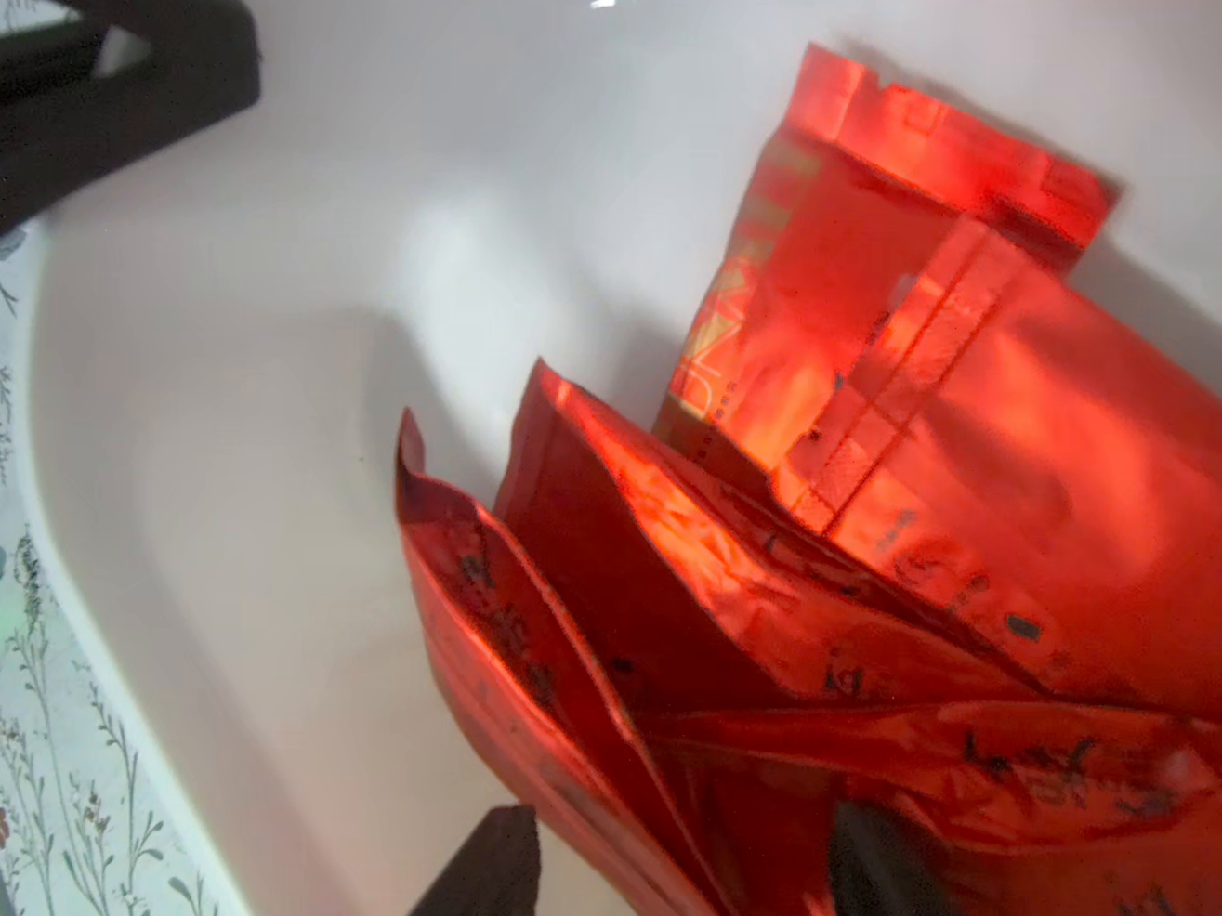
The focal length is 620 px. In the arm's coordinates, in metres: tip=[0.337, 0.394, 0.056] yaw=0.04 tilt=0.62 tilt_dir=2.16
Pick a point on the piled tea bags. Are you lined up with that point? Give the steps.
Piled tea bags: at (1053, 524)
Where the gripper would land if lowered vertically: (750, 760)
Gap right in the picture ≈ 0.053 m
Gap up in the picture ≈ 0.046 m
Picture right, in the arm's axes = (cos(yaw), sin(yaw)) = (cos(0.04), sin(0.04)) = (0.999, 0.040)
Picture up, in the arm's axes = (-sin(yaw), cos(yaw)) = (-0.040, 0.999)
Move = gap right × picture right + gap up × picture up = 0.053 × (0.999, 0.040) + 0.046 × (-0.040, 0.999) = (0.051, 0.048) m
New position = tip + move = (0.337, 0.394) + (0.051, 0.048) = (0.388, 0.442) m
Length of the move = √(0.051² + 0.048²) = 0.070 m
Lined up (within 0.02 m)? 0.070 ≥ 0.02, so no
